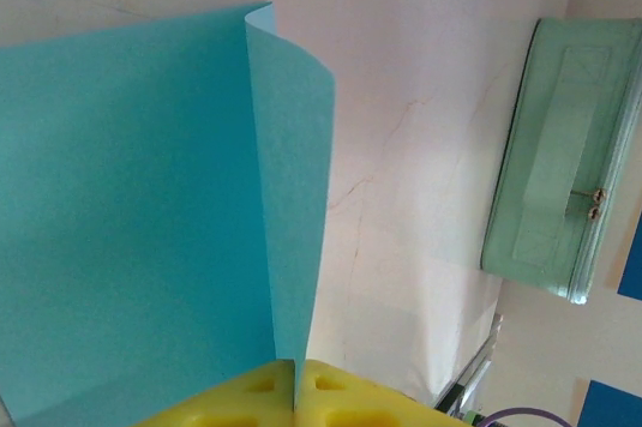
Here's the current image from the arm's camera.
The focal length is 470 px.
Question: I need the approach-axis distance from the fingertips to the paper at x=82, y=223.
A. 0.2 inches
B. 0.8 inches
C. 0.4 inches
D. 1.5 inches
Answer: B.

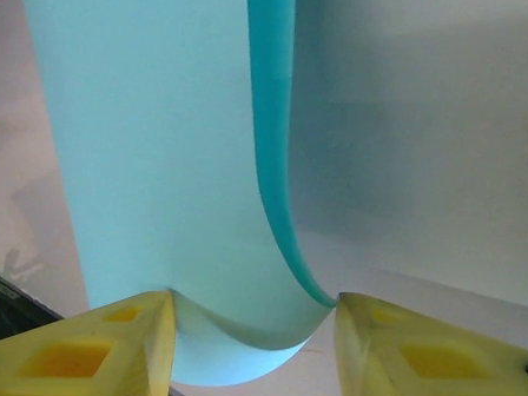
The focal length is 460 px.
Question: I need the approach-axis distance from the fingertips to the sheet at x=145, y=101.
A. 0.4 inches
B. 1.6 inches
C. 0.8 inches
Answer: C.

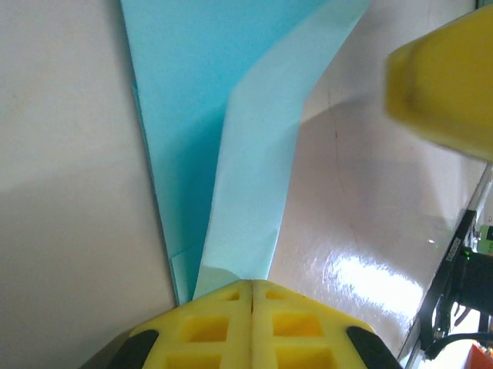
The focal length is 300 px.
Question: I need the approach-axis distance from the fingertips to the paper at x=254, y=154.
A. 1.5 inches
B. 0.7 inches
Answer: B.

